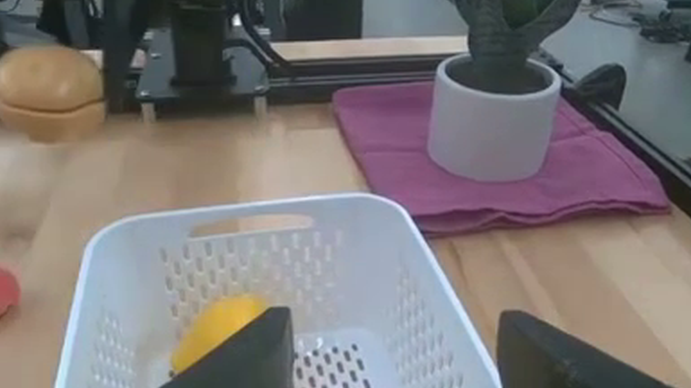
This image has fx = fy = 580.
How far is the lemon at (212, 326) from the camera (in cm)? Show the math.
Physical size ≈ 5.1 cm
Edge pixels: (173, 355), (254, 296)
Size in the image = √((254 - 173)² + (355 - 296)²) = 100 px
Distance = focal length · physical size / size in the image = 580 · 5.1 / 100 = 29.6 cm
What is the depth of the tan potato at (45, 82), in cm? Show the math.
Physical size ≈ 3.8 cm
Edge pixels: (45, 47), (45, 141)
Size in the image = 141 - 47 = 94 px
Distance = focal length · physical size / size in the image = 580 · 3.8 / 94 = 23.4 cm
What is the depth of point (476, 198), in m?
0.452
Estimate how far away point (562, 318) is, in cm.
35.5
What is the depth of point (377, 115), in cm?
56.1
